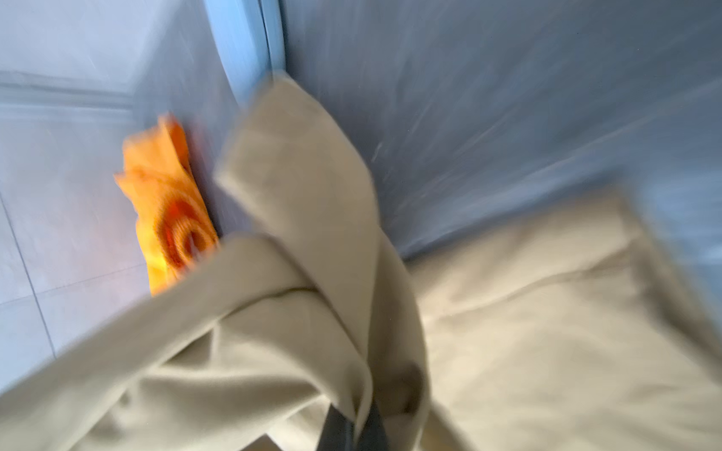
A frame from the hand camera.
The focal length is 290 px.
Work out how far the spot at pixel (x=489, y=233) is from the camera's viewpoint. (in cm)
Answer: around 14.1 cm
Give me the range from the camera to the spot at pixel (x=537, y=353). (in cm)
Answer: around 13.6 cm
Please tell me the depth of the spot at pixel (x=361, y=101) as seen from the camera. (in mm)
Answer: around 174 mm
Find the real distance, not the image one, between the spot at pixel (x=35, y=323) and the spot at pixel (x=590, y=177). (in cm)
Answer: around 69.4 cm
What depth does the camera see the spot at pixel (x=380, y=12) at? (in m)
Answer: around 0.156 m
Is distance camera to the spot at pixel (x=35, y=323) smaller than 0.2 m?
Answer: no
